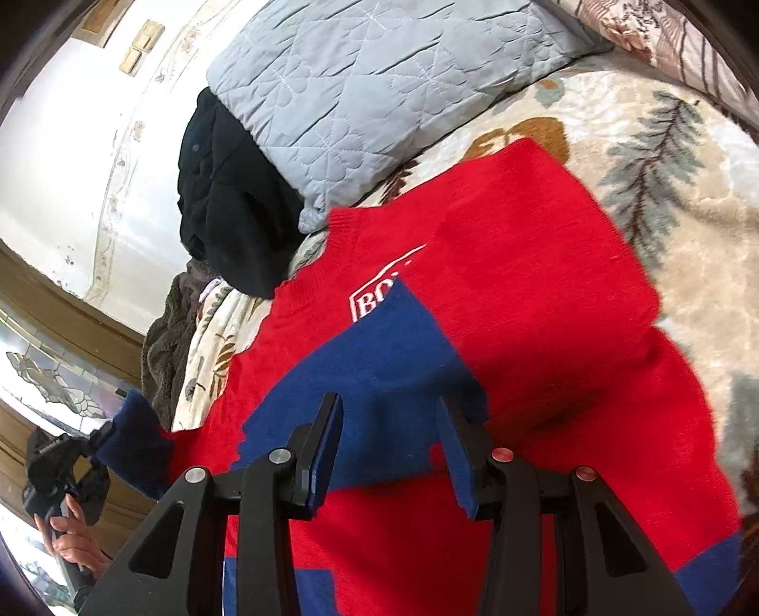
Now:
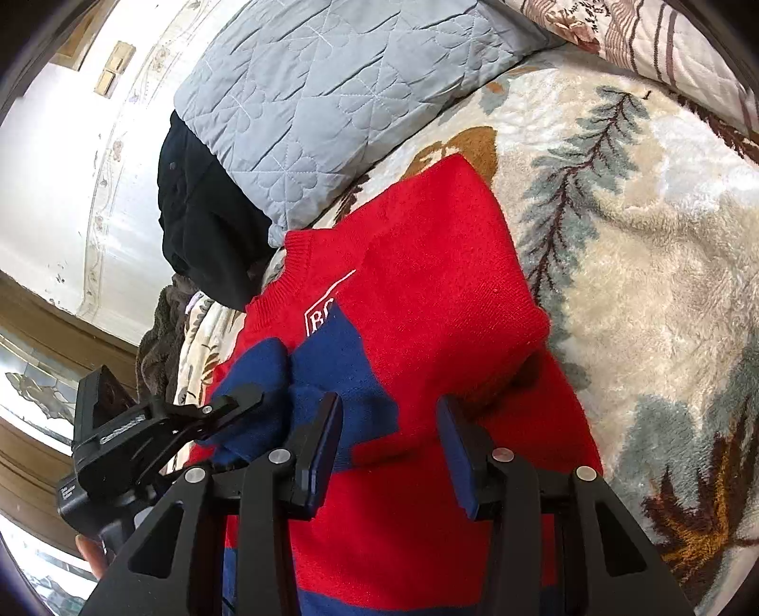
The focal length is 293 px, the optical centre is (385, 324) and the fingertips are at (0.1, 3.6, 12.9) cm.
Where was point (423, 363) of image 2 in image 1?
[517, 344]
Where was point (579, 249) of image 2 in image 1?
[663, 235]
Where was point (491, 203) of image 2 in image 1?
[580, 183]
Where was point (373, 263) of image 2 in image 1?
[449, 237]
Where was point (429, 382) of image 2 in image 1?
[525, 364]
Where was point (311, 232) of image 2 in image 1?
[360, 209]
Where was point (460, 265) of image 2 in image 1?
[556, 243]
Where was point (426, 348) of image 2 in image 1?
[521, 328]
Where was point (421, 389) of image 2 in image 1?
[515, 371]
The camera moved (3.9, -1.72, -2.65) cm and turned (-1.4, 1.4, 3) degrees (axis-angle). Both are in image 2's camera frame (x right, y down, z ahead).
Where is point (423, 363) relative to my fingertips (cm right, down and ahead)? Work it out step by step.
Match in image 1: (517, 344)
Lens distortion: too large to triangulate
Estimated depth ≈ 13.5 cm
Right of the camera = (x − centre x) × depth / focal length = (423 − 385) × 13.5 / 293 = 1.8 cm
Down from the camera = (y − centre y) × depth / focal length = (363 − 324) × 13.5 / 293 = 1.8 cm
Offset = (right, down, depth) − fingertips = (1.8, 1.8, 13.5) − (0.1, 3.6, 12.9) = (1.7, -1.8, 0.6) cm
Between the fingers? maybe
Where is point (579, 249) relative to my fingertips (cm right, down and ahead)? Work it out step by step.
Match in image 1: (663, 235)
Lens distortion: too large to triangulate
Estimated depth ≈ 11.9 cm
Right of the camera ≈ 9.7 cm
Down from the camera ≈ -3.7 cm
Offset = (right, down, depth) − fingertips = (9.7, -3.7, 11.9) − (0.1, 3.6, 12.9) = (9.6, -7.3, -1.0) cm
Between the fingers? no
